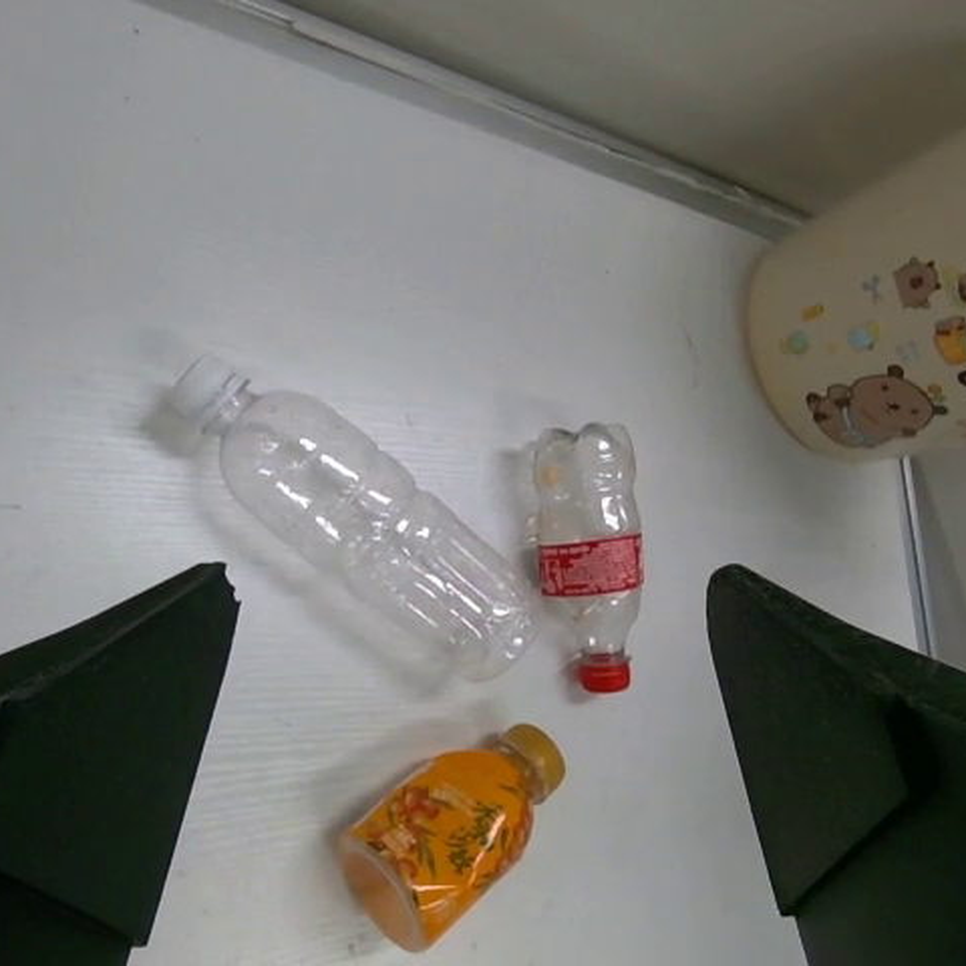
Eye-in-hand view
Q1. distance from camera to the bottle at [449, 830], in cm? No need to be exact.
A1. 37

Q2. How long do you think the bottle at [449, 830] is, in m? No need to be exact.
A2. 0.12

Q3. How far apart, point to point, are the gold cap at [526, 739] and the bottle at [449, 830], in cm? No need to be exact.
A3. 7

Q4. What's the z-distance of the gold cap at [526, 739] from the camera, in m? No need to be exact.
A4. 0.42

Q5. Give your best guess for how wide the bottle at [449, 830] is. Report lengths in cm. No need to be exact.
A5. 6

